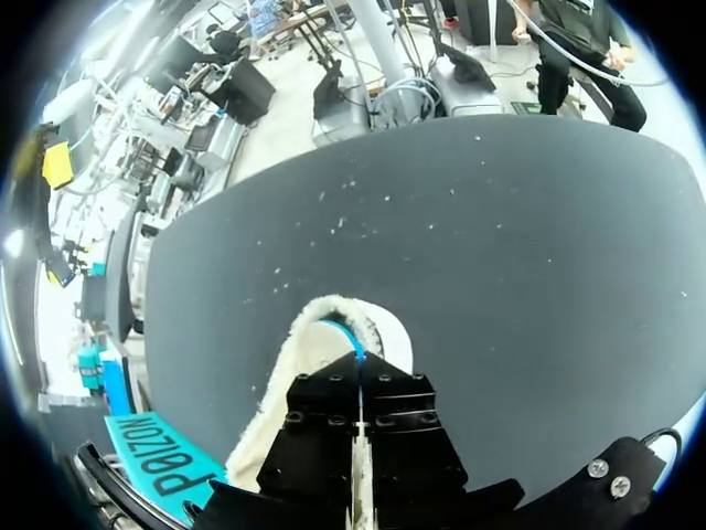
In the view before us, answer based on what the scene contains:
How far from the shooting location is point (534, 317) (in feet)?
0.415

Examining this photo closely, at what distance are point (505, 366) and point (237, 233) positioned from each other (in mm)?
297

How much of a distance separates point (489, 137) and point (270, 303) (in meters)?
0.255

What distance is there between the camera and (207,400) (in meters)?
0.232

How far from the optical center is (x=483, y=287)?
5.71 inches

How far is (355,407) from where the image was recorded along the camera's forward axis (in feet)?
0.236

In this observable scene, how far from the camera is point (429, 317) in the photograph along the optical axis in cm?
15.6

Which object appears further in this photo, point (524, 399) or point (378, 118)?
point (378, 118)

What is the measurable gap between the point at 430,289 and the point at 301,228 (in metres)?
0.129

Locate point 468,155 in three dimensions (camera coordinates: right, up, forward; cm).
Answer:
(9.2, 9.8, 16.5)

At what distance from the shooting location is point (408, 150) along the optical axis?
0.186 m

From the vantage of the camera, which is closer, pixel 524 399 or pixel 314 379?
pixel 314 379

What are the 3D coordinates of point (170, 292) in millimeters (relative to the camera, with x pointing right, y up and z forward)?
(-334, -36, 311)

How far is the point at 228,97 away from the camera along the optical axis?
4.278 feet

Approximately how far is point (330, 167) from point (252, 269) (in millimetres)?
133

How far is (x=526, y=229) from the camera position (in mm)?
138

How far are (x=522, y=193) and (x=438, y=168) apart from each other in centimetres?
7.3

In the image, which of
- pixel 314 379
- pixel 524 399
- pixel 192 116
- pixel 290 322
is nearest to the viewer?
pixel 314 379

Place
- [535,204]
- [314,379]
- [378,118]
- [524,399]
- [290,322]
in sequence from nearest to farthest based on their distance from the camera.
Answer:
[314,379] → [524,399] → [535,204] → [290,322] → [378,118]

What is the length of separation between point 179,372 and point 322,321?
33.2 centimetres

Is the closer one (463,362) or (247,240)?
(463,362)

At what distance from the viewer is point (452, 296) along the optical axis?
15.2 cm

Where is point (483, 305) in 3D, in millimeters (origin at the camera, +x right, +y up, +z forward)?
(85, -23, 143)
